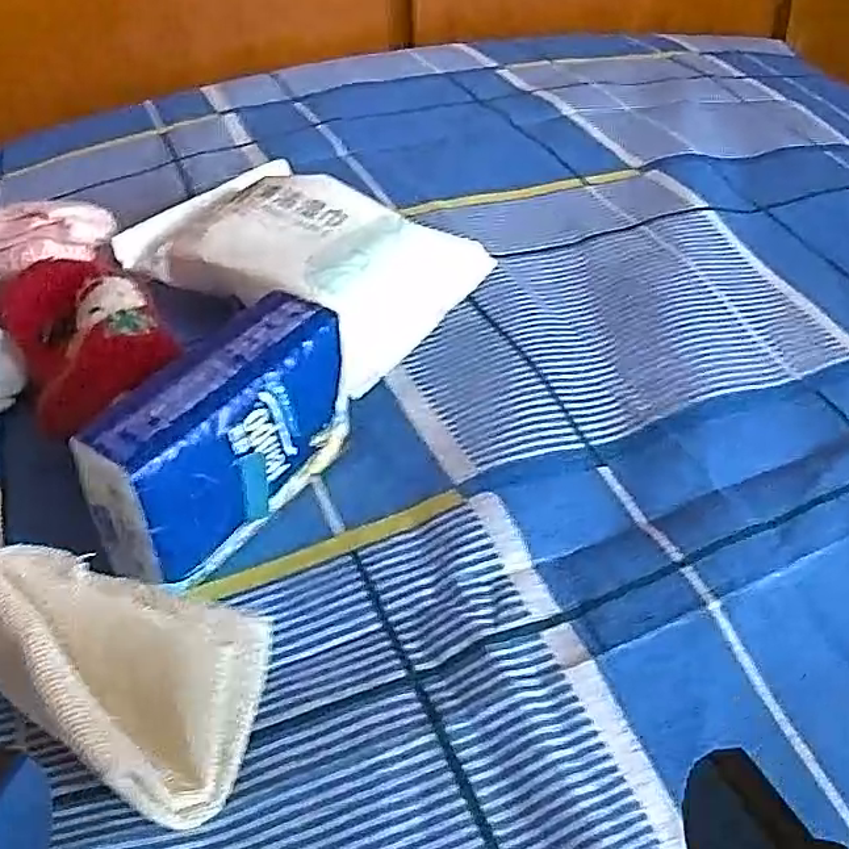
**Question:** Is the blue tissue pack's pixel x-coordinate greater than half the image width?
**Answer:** No.

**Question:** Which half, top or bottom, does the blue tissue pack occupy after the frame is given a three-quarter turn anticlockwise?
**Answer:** Top.

